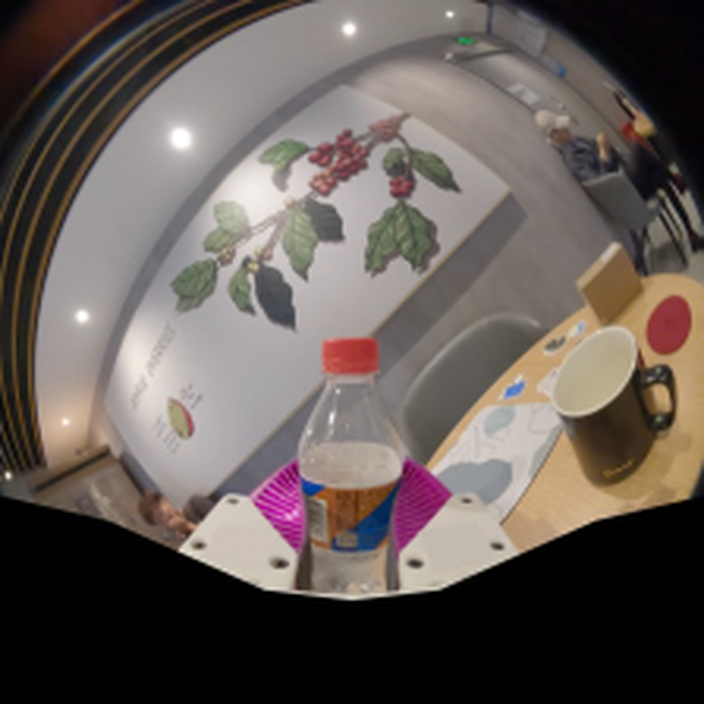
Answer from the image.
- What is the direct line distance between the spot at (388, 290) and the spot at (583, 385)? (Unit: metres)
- 1.067 m.
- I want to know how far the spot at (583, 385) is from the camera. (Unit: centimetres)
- 15.4 cm.
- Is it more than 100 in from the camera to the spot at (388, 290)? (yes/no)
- No.
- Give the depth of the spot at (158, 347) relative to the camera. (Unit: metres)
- 1.376 m.
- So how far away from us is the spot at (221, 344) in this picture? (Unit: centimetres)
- 131.0 cm.
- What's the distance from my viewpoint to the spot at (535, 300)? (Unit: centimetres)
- 113.1 cm.
